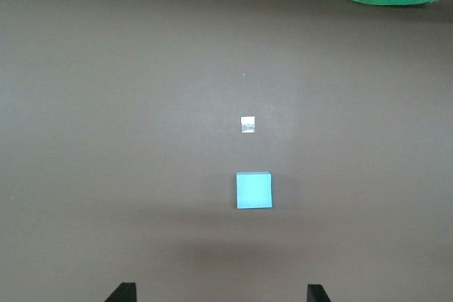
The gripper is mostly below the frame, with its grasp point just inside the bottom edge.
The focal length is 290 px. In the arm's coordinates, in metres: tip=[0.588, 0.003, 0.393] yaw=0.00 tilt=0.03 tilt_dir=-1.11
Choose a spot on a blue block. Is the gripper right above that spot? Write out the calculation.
Blue block: pixel (254, 190)
Spot straight below the gripper: (233, 188)
Error right in the image ≈ 0.038 m
Error up in the image ≈ 0.003 m
Image right, in the arm's axes = (cos(yaw), sin(yaw)) = (cos(0.00), sin(0.00)) = (1.000, 0.000)
Image up, in the arm's axes = (-sin(yaw), cos(yaw)) = (0.000, 1.000)
Move = error right · image right + error up · image up = 0.038 · (1.000, 0.000) + 0.003 · (0.000, 1.000) = (0.038, 0.003) m
Target = tip + move = (0.588, 0.003) + (0.038, 0.003) = (0.626, 0.006) m
Distance to move = √(0.038² + 0.003²) = 0.038 m
Lined up (within 0.02 m)? 0.038 ≥ 0.02, so no
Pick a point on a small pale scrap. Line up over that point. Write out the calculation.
Small pale scrap: pixel (249, 124)
Spot straight below the gripper: (233, 188)
Error right in the image ≈ 0.035 m
Error up in the image ≈ 0.124 m
Image right, in the arm's axes = (cos(yaw), sin(yaw)) = (cos(0.00), sin(0.00)) = (1.000, 0.000)
Image up, in the arm's axes = (-sin(yaw), cos(yaw)) = (0.000, 1.000)
Move = error right · image right + error up · image up = 0.035 · (1.000, 0.000) + 0.124 · (0.000, 1.000) = (0.035, 0.124) m
Target = tip + move = (0.588, 0.003) + (0.035, 0.124) = (0.623, 0.127) m
Distance to move = √(0.035² + 0.124²) = 0.129 m
Lined up before the move (within 0.02 m)? 0.129 ≥ 0.02, so no
